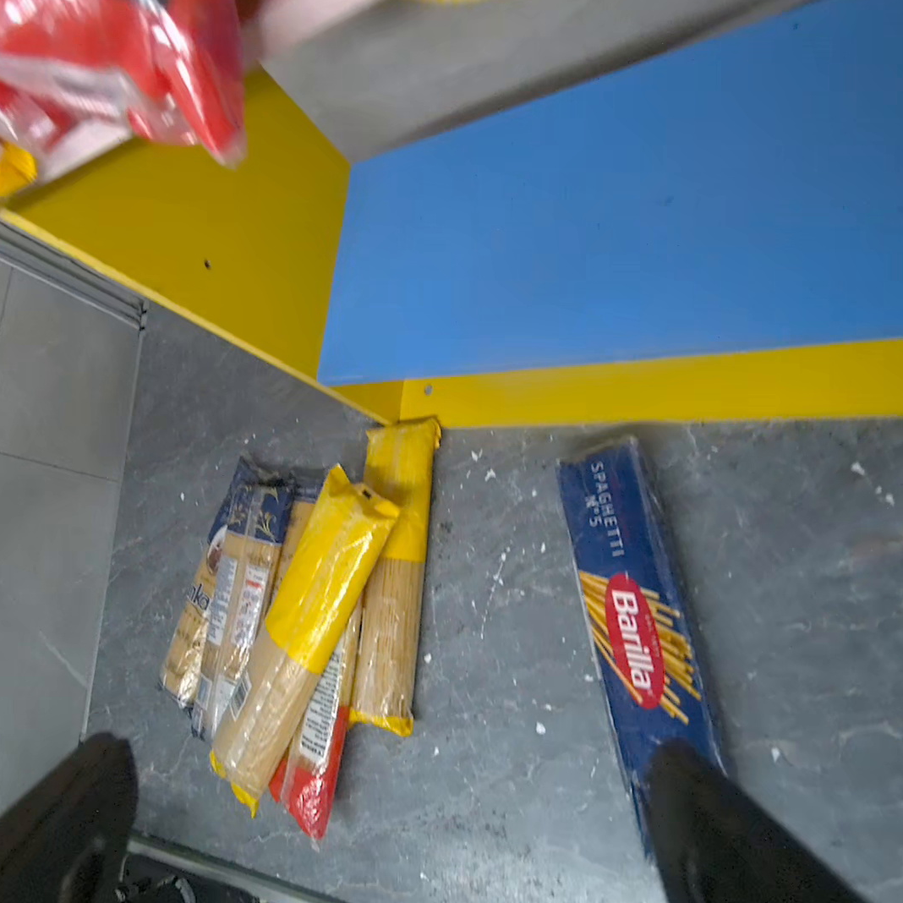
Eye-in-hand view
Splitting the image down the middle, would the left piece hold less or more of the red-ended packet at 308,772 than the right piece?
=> more
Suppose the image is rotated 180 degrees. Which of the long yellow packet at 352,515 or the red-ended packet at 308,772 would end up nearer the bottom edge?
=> the long yellow packet
